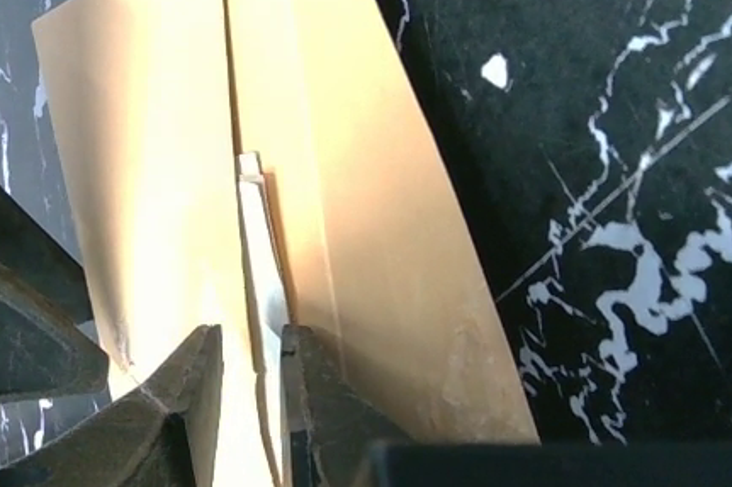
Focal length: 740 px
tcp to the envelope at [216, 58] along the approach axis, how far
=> 4 centimeters
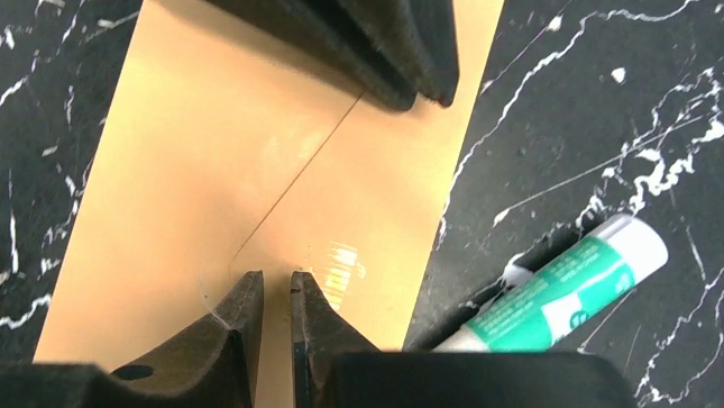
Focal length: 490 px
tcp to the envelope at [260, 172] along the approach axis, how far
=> 3 centimeters
